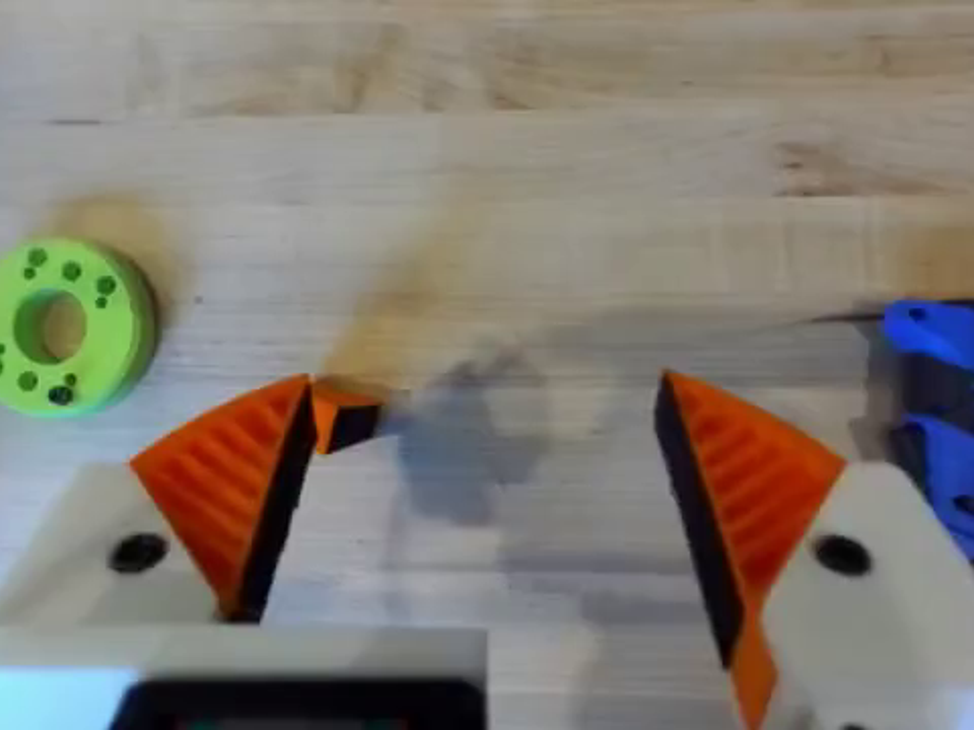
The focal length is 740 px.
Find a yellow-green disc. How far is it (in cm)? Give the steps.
Pixel: (59, 266)
Endpoints: (60, 240), (60, 416)
Span in pixels = 416 - 240 = 176 px
Actual span ≈ 8.7 cm
Distance = focal length * actual span / span in pixels = 740 * 8.7 / 176 = 36.6 cm
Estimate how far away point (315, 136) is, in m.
0.377
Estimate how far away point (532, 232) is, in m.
0.367
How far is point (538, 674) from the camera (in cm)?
35.8
